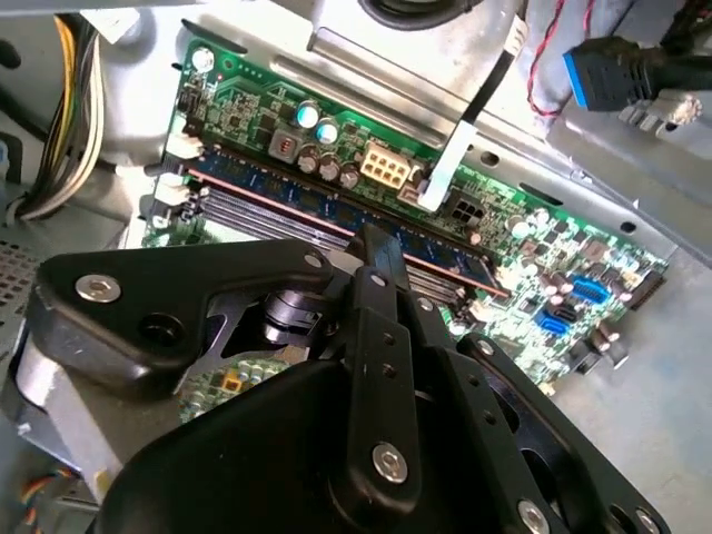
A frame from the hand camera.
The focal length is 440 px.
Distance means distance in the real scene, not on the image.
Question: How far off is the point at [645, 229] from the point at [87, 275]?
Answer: Around 24.5 centimeters.

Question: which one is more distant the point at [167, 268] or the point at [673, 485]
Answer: The more distant is the point at [673, 485].

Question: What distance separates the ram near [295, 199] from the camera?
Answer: Roughly 16.7 centimeters from the viewpoint.

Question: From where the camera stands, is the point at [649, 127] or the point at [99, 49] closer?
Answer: The point at [649, 127], I think.

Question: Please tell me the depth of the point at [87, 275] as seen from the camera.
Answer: Estimated at 7.1 centimeters.

